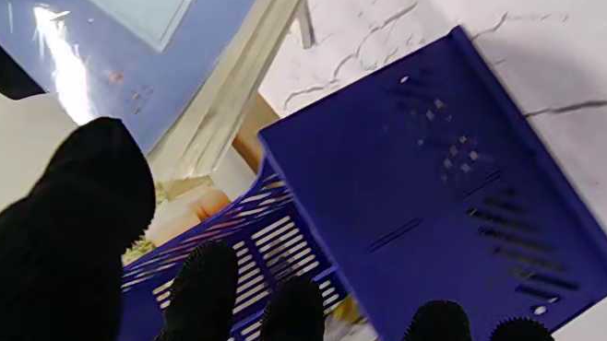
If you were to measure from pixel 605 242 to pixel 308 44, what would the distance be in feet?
0.93

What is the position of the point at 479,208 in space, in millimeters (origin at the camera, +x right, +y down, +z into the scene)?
(88, 20, 261)

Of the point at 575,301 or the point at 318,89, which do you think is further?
the point at 318,89

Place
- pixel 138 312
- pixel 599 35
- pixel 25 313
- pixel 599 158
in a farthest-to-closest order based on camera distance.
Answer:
pixel 138 312 → pixel 599 158 → pixel 599 35 → pixel 25 313

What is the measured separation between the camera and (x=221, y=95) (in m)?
0.15

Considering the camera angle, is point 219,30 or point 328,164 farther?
point 328,164

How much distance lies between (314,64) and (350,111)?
0.699ft

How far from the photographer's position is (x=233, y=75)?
0.15 m

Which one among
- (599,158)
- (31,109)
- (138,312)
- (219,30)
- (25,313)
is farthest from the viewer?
(31,109)

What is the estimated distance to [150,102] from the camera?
0.16 m

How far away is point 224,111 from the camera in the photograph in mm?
160

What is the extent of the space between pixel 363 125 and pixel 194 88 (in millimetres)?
132

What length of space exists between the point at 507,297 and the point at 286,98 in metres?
0.38

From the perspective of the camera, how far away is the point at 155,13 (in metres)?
0.15

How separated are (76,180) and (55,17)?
0.416 feet

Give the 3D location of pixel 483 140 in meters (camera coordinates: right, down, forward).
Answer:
(0.094, -0.015, 0.274)

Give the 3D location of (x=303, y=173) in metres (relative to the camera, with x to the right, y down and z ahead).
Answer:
(0.000, 0.002, 0.256)

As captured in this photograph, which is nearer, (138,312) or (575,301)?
(575,301)

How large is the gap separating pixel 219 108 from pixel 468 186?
156 mm

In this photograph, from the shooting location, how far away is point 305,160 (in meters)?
0.26

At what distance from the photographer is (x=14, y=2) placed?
7.35 inches

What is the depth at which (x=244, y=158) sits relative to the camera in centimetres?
84.6

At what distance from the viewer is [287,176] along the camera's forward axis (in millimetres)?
255
